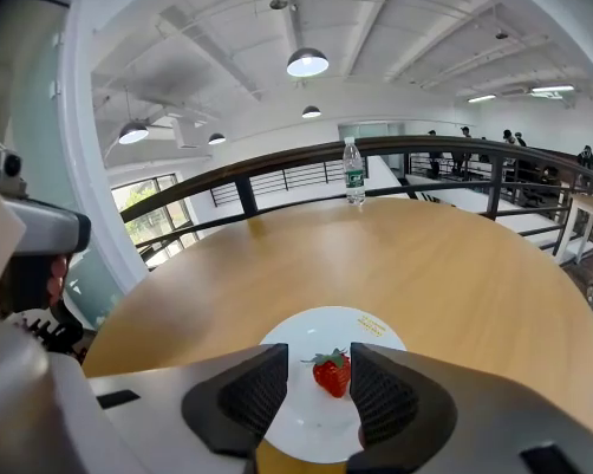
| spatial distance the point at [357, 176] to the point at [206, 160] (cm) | 622.0 |
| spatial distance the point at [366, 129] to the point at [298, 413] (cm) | 669.2 |
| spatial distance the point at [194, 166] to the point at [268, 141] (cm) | 256.2 |
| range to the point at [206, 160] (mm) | 5421 |
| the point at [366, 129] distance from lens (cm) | 519.4 |
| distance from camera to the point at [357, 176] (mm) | 562 |
